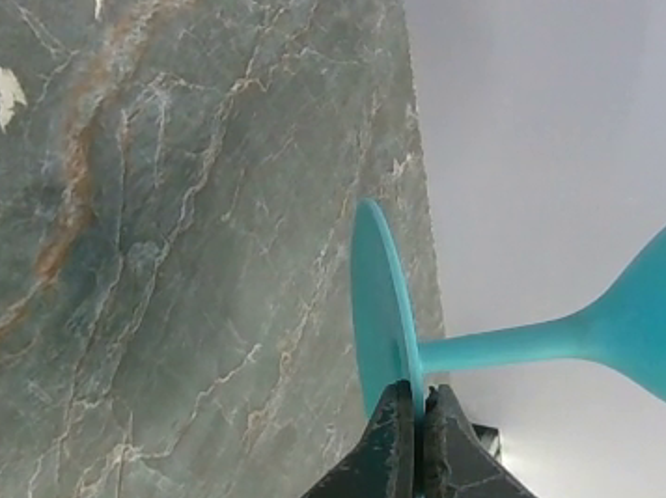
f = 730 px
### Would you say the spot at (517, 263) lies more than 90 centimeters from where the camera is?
No.

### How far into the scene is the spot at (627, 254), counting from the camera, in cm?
35.5 centimeters.

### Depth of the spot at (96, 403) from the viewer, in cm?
17.0 centimeters.

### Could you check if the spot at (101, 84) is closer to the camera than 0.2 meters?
Yes.

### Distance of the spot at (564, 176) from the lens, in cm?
35.0 centimeters.

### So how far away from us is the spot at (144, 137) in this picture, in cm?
17.9 centimeters.

